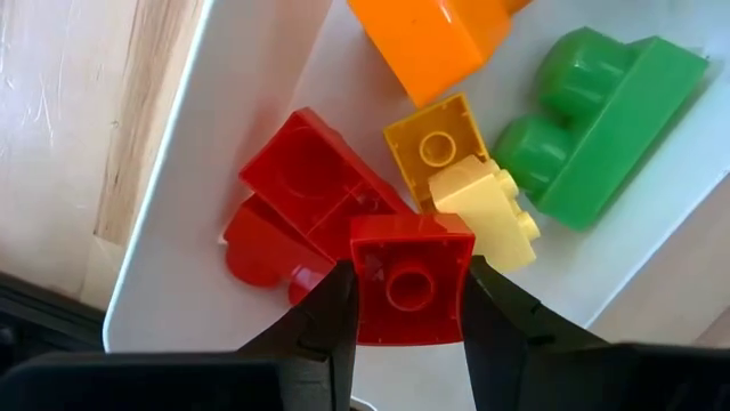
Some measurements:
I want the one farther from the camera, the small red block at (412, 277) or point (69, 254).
Point (69, 254)
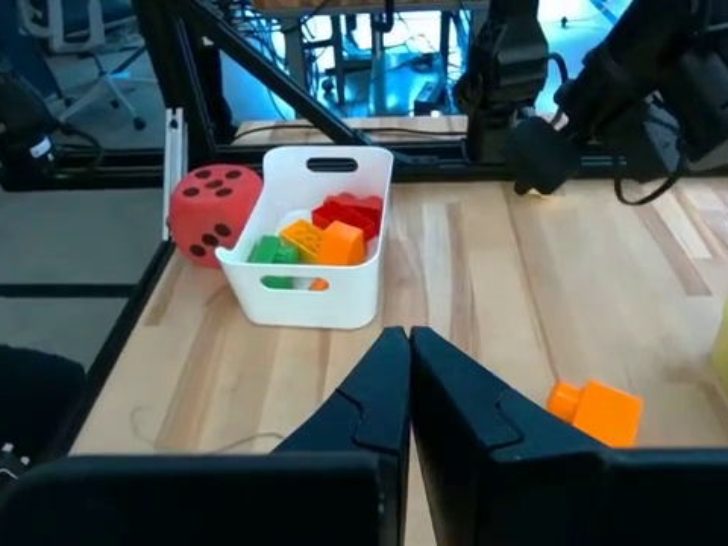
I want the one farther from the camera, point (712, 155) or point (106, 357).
Point (106, 357)
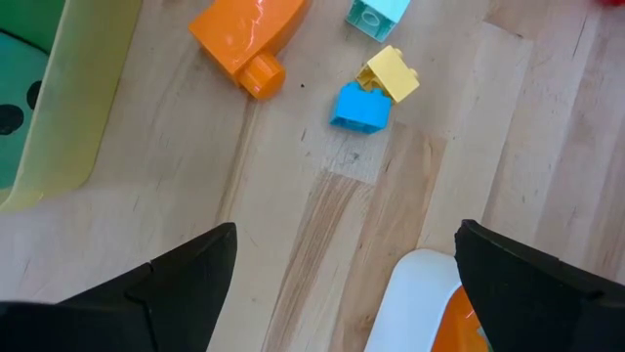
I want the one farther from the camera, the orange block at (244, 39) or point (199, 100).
Point (199, 100)
